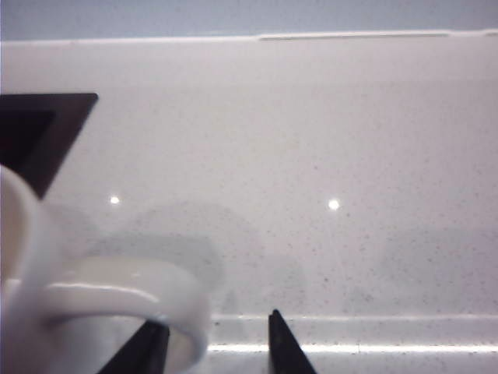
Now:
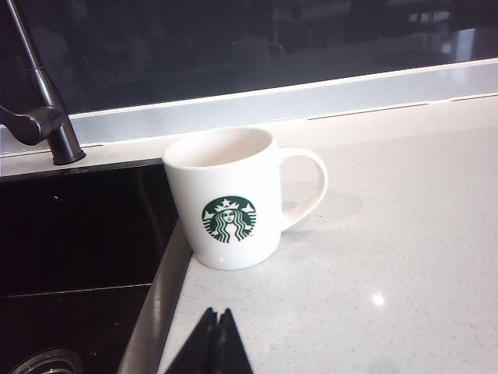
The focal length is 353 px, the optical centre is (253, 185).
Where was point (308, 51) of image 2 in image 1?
out of view
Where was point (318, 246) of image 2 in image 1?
out of view
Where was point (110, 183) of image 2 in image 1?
out of view
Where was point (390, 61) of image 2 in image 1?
out of view
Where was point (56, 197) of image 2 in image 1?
out of view
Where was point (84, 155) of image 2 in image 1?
out of view
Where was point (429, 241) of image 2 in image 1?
out of view
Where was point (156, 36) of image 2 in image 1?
out of view
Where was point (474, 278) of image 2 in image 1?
out of view
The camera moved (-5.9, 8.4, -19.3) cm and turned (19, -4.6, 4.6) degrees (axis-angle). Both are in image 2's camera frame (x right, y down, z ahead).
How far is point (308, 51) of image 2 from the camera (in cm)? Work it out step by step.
In image 1: out of view, so can't triangulate
Estimated depth ≈ 56.3 cm
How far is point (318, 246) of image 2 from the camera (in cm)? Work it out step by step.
In image 1: out of view, so can't triangulate
Estimated depth ≈ 28.7 cm
